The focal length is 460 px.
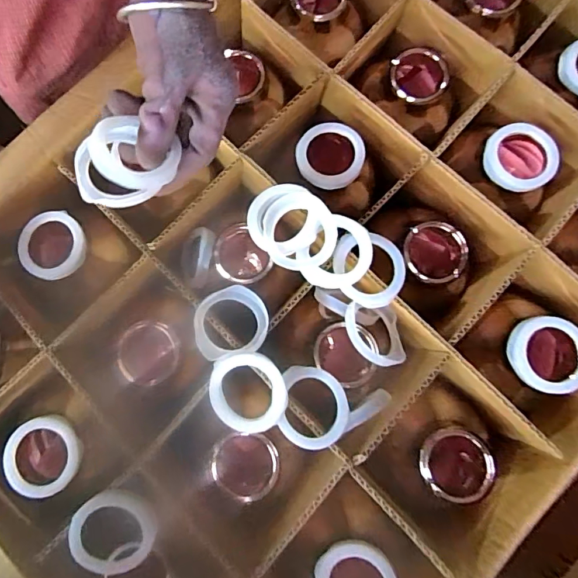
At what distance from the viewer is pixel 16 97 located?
1.714ft

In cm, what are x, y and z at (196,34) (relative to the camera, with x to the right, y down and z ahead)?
(-5.6, -15.3, 25.1)

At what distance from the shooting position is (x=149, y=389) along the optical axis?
0.443 meters

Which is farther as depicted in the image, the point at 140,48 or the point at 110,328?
the point at 110,328

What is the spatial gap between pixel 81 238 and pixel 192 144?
146mm

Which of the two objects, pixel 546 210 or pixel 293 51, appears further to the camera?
pixel 546 210

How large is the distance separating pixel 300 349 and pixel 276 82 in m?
0.261

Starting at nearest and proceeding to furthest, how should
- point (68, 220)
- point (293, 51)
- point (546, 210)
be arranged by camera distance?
point (68, 220), point (293, 51), point (546, 210)

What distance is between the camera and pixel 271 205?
359 mm

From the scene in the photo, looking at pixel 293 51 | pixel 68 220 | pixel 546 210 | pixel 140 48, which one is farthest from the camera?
pixel 546 210

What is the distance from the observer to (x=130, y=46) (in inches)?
21.19

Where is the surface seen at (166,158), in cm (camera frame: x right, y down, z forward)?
(-8.3, -8.8, 28.8)

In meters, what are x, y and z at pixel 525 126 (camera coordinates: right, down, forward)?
(0.196, -0.141, 0.405)

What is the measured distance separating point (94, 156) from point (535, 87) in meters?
0.386

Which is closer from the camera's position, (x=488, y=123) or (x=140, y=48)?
(x=140, y=48)

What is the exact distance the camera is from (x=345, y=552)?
36.7 cm

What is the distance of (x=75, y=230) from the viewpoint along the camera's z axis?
0.364m

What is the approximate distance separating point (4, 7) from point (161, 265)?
1.153 feet

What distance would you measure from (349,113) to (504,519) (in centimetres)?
35.2

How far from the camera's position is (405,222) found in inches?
17.77

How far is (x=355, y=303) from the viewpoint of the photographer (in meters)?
0.378

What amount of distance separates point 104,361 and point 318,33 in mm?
376

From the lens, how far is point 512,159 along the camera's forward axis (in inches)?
17.07
